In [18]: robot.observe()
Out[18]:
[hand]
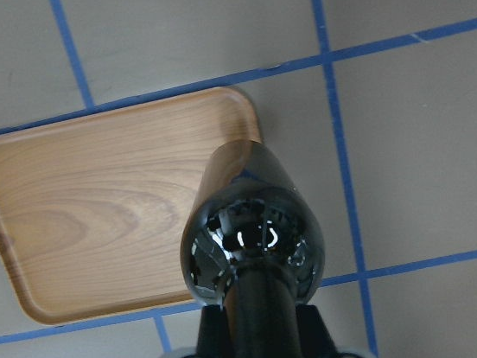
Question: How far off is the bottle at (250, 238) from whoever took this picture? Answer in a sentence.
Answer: The bottle at (250, 238) has a depth from the camera of 17.9 cm.

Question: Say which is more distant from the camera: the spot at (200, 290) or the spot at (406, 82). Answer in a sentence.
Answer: Out of the spot at (200, 290) and the spot at (406, 82), the one further from the camera is the spot at (406, 82).

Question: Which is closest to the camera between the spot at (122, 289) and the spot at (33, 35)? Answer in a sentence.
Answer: Comparing the spot at (122, 289) with the spot at (33, 35), the nearer to the camera is the spot at (33, 35).

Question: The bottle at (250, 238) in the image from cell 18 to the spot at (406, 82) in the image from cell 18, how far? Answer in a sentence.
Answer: The distance separating the bottle at (250, 238) in the image from cell 18 and the spot at (406, 82) in the image from cell 18 is roughly 30.3 cm.

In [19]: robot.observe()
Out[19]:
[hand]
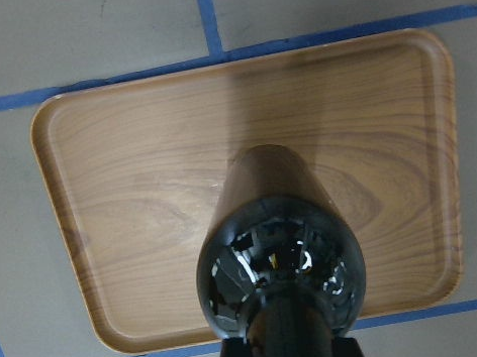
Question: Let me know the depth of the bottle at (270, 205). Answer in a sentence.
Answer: Along the camera's viewing axis, the bottle at (270, 205) is 19.7 cm out.

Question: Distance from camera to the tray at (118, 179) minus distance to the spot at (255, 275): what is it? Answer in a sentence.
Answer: The depth gap between the spot at (255, 275) and the farther tray at (118, 179) is 18.8 cm.

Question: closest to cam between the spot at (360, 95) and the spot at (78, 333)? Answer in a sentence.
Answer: Of the two, the spot at (360, 95) and the spot at (78, 333), the one nearest the camera is the spot at (360, 95).

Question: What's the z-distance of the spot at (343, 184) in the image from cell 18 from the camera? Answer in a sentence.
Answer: The camera is separated from the spot at (343, 184) in the image from cell 18 by 43.0 cm.

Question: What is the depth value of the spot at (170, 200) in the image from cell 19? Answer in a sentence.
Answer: Measured from the camera, the spot at (170, 200) in the image from cell 19 is 37.3 cm away.

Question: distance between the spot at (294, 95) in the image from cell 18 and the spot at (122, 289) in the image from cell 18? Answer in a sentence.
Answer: Measured point to point, the spot at (294, 95) in the image from cell 18 and the spot at (122, 289) in the image from cell 18 are 29.0 cm apart.

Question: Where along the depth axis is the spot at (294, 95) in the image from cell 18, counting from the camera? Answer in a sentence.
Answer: Looking through the camera, the spot at (294, 95) in the image from cell 18 is about 40.7 cm away.

